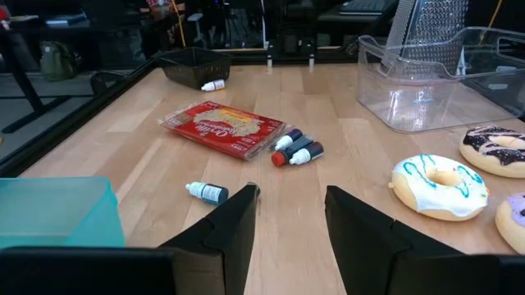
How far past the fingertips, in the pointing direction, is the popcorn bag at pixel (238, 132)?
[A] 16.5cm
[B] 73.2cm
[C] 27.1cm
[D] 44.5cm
C
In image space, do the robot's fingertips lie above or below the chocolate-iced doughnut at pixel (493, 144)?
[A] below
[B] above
A
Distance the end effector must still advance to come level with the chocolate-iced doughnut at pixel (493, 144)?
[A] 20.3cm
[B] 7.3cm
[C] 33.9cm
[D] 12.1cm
A
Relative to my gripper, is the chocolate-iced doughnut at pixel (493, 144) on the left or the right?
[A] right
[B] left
A
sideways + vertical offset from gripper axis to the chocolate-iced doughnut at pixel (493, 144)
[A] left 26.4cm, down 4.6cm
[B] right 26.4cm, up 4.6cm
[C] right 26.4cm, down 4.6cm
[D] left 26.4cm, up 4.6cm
C
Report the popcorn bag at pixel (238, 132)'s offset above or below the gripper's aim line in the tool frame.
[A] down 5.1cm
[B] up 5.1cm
A
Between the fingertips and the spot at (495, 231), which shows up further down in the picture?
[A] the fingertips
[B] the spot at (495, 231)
B
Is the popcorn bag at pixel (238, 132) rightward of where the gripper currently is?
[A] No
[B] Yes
A
